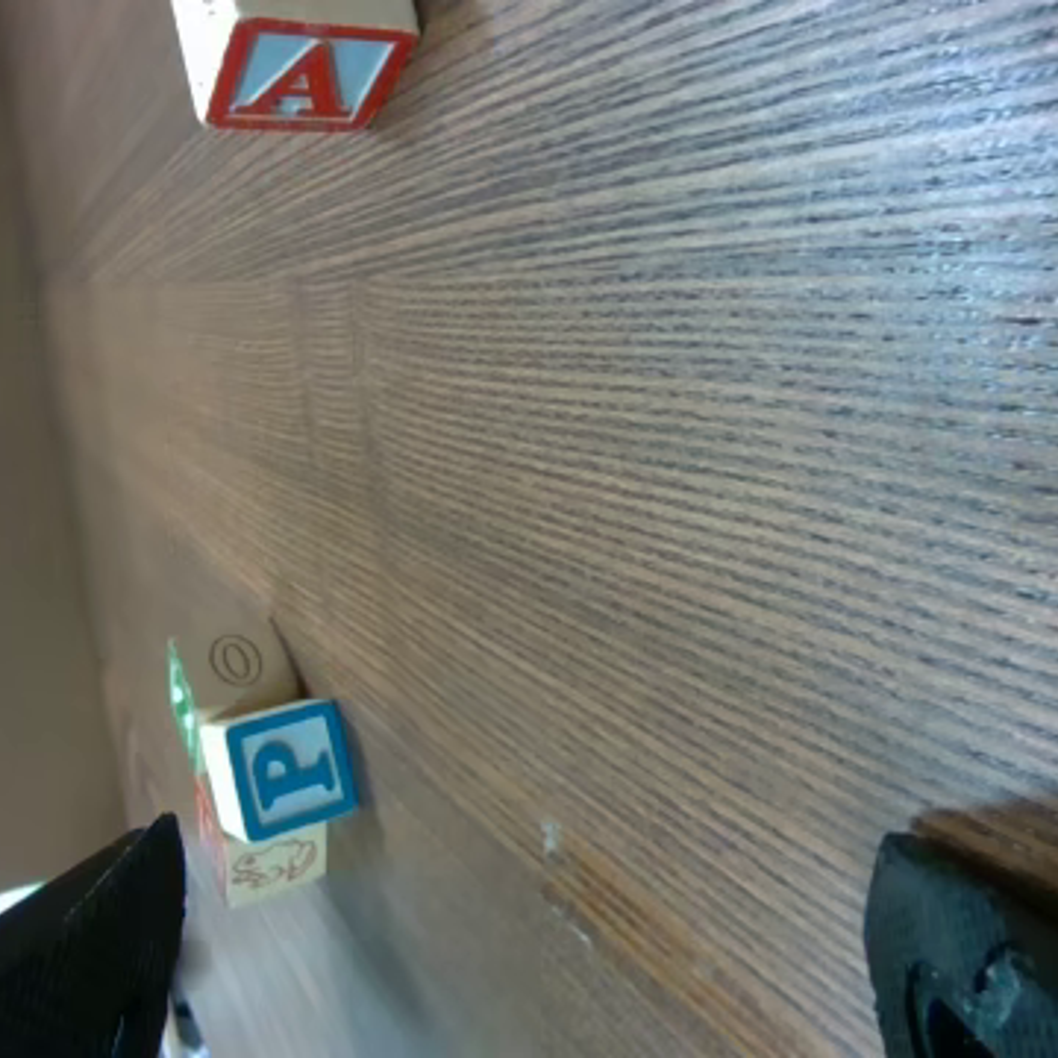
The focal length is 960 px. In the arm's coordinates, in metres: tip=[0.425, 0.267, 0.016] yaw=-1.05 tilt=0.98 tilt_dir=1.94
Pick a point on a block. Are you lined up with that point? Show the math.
Block: at (295, 60)
Where the gripper would land if lowered straight down: (752, 782)
Gap right in the image ≈ -0.087 m
Gap up in the image ≈ 0.087 m
Image right, in the arm's axes = (cos(yaw), sin(yaw)) = (cos(-1.05), sin(-1.05)) = (0.498, -0.867)
Image up, in the arm's axes = (-sin(yaw), cos(yaw)) = (0.867, 0.498)
Move = gap right · image right + gap up · image up = -0.087 · (0.498, -0.867) + 0.087 · (0.867, 0.498) = (0.032, 0.119) m
New position = tip + move = (0.425, 0.267) + (0.032, 0.119) = (0.457, 0.386) m
Length of the move = √(0.032² + 0.119²) = 0.123 m
Lined up (within 0.02 m)? 0.123 ≥ 0.02, so no
